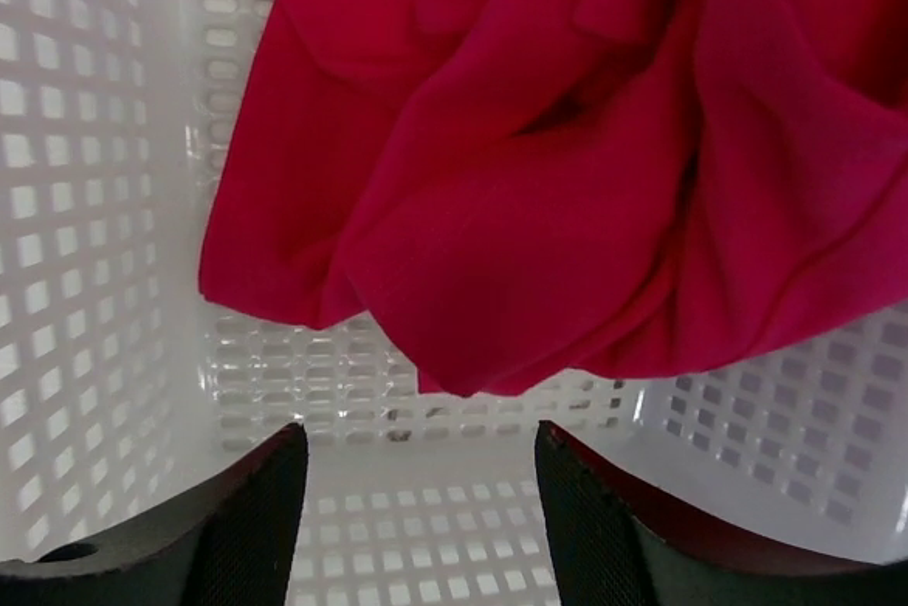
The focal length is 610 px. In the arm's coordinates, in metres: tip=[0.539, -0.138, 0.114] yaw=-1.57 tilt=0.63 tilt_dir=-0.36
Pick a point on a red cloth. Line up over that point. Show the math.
Red cloth: at (617, 171)
Going straight down, the gripper lands at: (365, 327)
Gap right in the image ≈ 0.058 m
Gap up in the image ≈ 0.058 m
Image right, in the arm's axes = (cos(yaw), sin(yaw)) = (cos(-1.57), sin(-1.57)) = (0.001, -1.000)
Image up, in the arm's axes = (-sin(yaw), cos(yaw)) = (1.000, 0.001)
Move = gap right * image right + gap up * image up = 0.058 * (0.001, -1.000) + 0.058 * (1.000, 0.001) = (0.058, -0.058) m
Goal = tip + move = (0.539, -0.138) + (0.058, -0.058) = (0.597, -0.196) m
Distance to move = sqrt(0.058^2 + (-0.058)^2) = 0.082 m
Lined up before the move (within 0.02 m)? 0.082 >= 0.02, so no
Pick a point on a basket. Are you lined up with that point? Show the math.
Basket: at (85, 391)
Going straight down, the gripper lands at: (365, 327)
Gap right in the image ≈ -0.082 m
Gap up in the image ≈ 0.004 m
Image right, in the arm's axes = (cos(yaw), sin(yaw)) = (cos(-1.57), sin(-1.57)) = (0.001, -1.000)
Image up, in the arm's axes = (-sin(yaw), cos(yaw)) = (1.000, 0.001)
Move = gap right * image right + gap up * image up = -0.082 * (0.001, -1.000) + 0.004 * (1.000, 0.001) = (0.004, 0.082) m
Goal = tip + move = (0.539, -0.138) + (0.004, 0.082) = (0.543, -0.056) m
Distance to move = sqrt(0.004^2 + 0.082^2) = 0.082 m
Lined up (within 0.02 m)? 0.082 >= 0.02, so no
